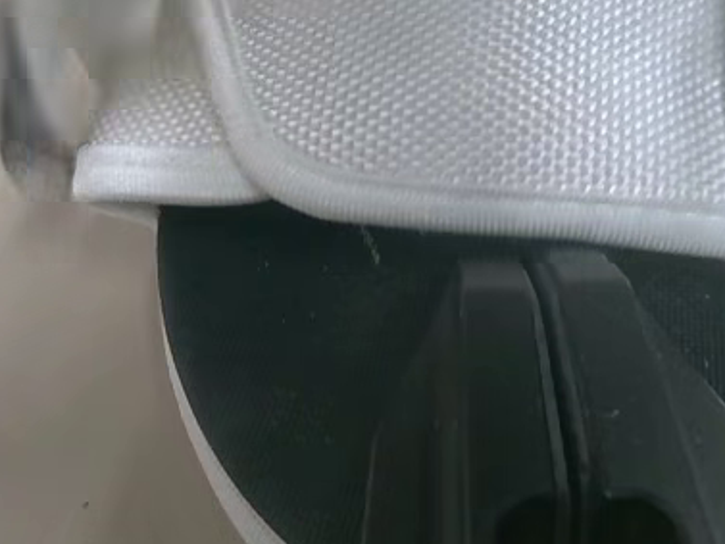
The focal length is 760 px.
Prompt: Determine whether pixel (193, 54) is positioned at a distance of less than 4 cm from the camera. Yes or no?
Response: No.

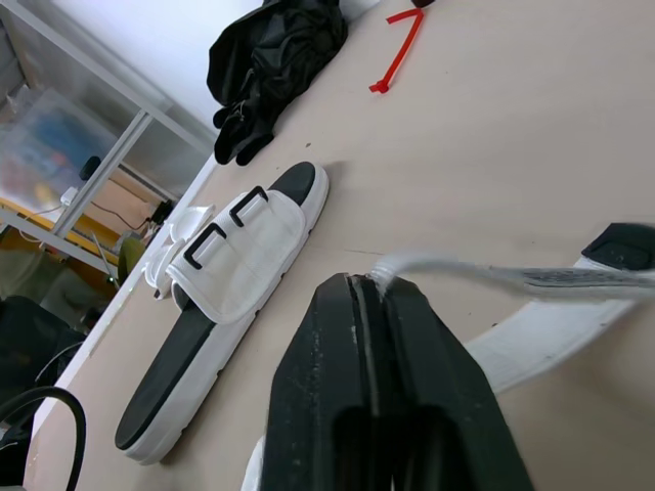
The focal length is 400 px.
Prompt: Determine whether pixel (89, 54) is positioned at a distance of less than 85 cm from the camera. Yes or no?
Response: No.

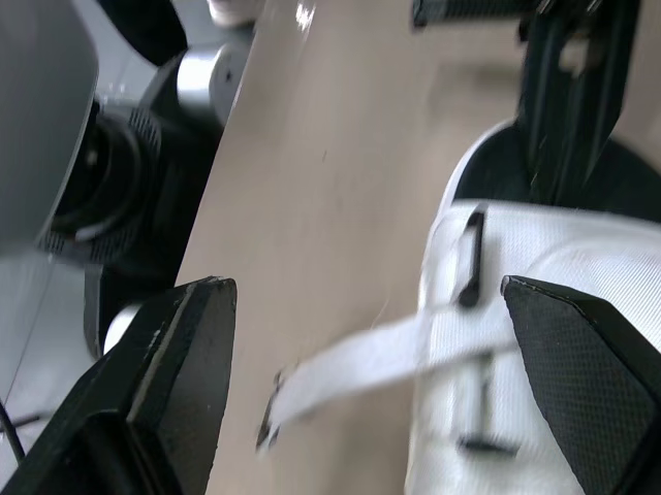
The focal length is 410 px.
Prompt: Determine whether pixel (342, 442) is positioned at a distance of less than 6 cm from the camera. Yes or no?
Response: No.

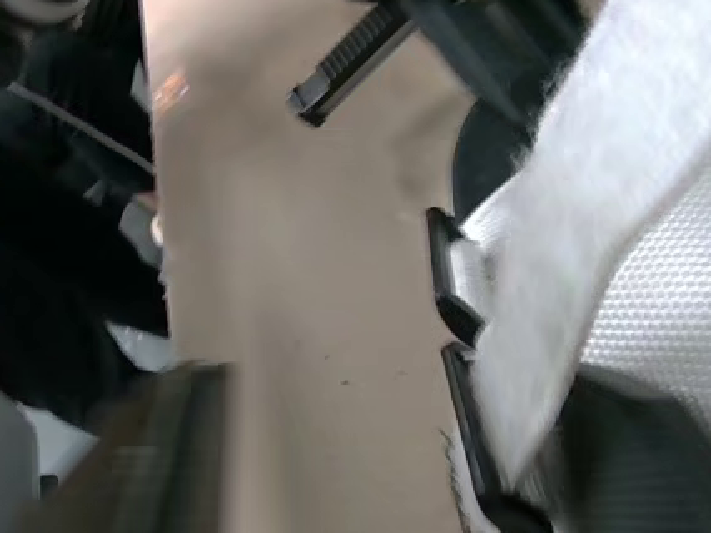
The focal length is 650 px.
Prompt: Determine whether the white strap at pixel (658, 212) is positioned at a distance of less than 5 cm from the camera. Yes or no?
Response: No.

